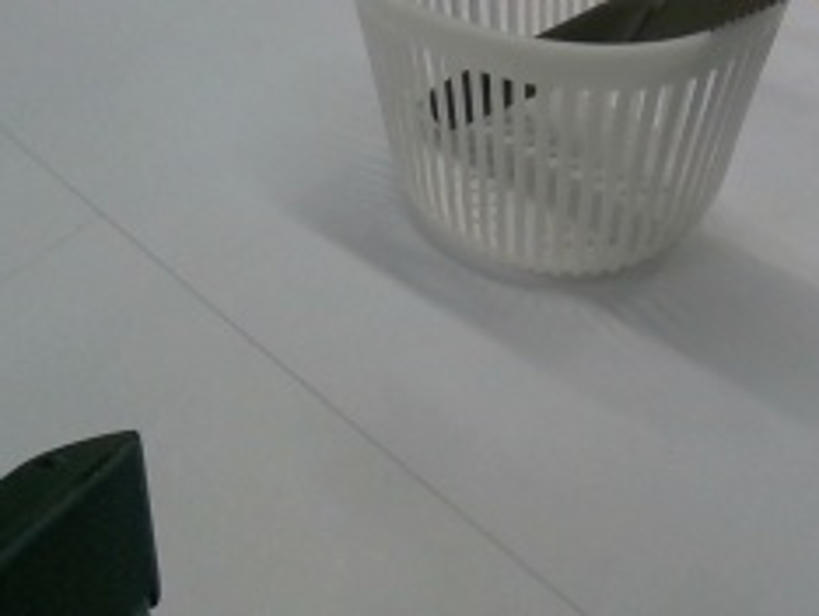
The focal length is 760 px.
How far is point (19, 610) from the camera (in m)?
0.07
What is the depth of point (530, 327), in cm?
26.8
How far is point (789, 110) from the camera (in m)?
0.32
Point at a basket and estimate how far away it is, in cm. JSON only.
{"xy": [565, 141], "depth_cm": 21.9}
